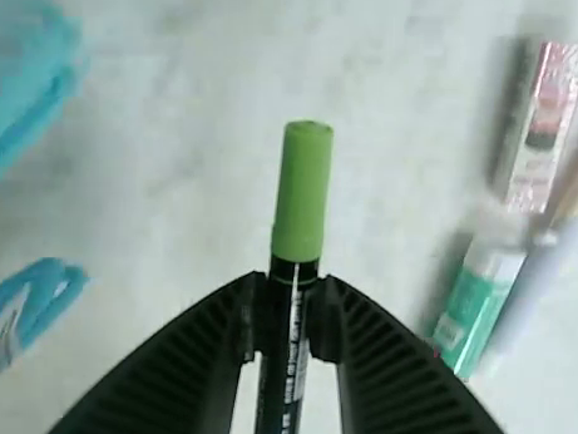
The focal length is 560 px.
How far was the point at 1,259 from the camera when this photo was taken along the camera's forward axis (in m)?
0.223

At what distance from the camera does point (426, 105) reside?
19.6 centimetres

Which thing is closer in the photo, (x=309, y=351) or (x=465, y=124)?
(x=309, y=351)

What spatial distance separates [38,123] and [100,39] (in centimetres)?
3.5

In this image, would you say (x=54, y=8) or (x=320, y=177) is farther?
(x=54, y=8)

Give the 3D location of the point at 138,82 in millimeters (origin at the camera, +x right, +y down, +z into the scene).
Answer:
(-52, -46, 197)

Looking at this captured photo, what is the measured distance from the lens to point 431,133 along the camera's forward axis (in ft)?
0.653

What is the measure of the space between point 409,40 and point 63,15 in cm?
11.5

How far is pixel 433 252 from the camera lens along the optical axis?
0.215 m

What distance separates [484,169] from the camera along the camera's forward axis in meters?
0.202

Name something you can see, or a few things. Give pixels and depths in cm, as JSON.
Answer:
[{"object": "pen", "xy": [306, 186], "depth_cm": 12.5}]

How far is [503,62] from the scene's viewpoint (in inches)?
7.48

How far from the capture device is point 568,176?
0.205 m

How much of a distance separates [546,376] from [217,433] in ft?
0.590

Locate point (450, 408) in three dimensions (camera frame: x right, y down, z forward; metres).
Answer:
(0.026, 0.031, 0.091)

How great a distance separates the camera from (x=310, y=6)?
7.35 inches

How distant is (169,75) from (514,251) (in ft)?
0.461

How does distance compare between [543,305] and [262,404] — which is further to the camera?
[543,305]
